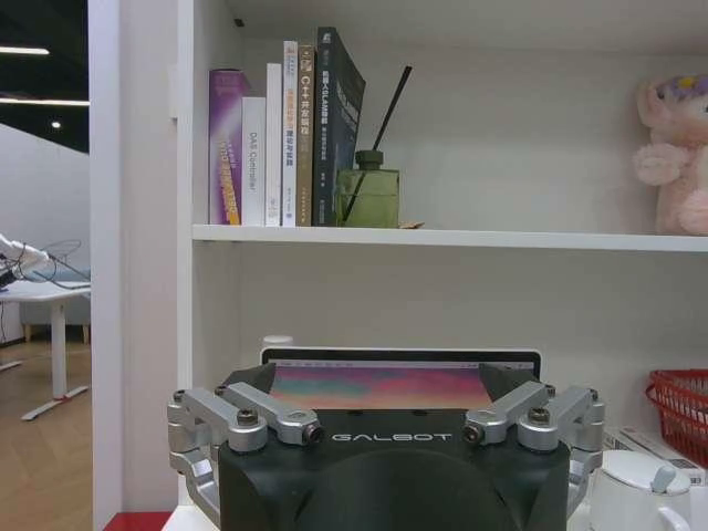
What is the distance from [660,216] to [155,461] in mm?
968

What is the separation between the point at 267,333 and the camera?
29.95 inches

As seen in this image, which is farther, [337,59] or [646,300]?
[646,300]

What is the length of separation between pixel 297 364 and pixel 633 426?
2.229ft

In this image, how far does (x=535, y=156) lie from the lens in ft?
2.47

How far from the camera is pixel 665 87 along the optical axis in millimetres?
696

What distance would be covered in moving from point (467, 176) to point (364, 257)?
0.23 m

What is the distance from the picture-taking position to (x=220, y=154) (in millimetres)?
564

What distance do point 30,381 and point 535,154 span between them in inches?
151.63

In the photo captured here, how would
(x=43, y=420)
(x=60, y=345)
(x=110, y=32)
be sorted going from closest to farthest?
1. (x=110, y=32)
2. (x=43, y=420)
3. (x=60, y=345)

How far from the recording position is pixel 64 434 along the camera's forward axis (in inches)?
93.72

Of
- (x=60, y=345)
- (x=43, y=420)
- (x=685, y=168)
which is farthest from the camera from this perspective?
(x=60, y=345)

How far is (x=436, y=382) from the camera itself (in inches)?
18.34

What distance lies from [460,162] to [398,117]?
0.13m

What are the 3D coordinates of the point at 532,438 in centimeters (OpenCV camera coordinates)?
(5.5, 5.2, 13.4)

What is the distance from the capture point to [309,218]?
0.56 m

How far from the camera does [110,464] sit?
2.522 feet

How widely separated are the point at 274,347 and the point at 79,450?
7.690 feet

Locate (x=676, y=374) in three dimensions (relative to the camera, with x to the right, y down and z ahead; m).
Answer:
(0.572, 0.183, 0.771)

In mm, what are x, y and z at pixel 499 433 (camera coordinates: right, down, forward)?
(45, 51, 137)

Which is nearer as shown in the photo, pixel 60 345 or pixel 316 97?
pixel 316 97

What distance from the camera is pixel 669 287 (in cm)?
77.3
